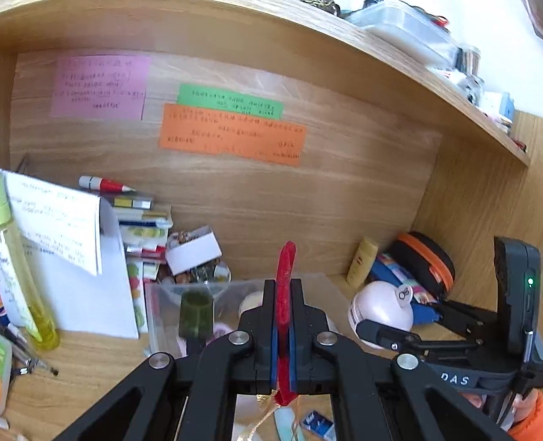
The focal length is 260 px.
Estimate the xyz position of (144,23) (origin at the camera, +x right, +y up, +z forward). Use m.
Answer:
(-0.103, 0.155, 0.140)

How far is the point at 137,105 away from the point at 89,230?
7.87 inches

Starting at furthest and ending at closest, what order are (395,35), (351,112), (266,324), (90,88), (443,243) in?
(443,243)
(351,112)
(90,88)
(395,35)
(266,324)

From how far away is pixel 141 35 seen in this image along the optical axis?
17.6 cm

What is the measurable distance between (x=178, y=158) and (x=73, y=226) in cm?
19.7

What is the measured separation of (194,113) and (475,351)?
39.2 centimetres

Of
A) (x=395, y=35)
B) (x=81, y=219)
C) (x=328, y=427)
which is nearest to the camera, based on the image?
(x=395, y=35)

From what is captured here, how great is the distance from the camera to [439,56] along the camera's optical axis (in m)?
0.118

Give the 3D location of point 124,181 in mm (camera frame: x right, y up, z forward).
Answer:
(-209, 55, 320)

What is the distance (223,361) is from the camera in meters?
0.067

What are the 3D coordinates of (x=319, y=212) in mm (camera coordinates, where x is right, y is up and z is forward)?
(84, 14, 447)

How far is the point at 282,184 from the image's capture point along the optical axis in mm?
401

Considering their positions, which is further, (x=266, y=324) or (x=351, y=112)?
(x=351, y=112)

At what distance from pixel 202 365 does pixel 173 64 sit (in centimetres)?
33.5

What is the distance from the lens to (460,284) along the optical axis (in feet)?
1.296

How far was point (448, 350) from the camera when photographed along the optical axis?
13.6cm

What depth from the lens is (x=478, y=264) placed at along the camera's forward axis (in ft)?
1.186

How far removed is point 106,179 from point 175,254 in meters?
0.149

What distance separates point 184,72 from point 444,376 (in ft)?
1.323

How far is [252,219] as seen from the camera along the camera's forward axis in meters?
0.412

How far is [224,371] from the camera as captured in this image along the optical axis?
63 mm

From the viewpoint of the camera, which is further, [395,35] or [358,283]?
[358,283]

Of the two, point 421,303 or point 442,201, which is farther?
point 442,201
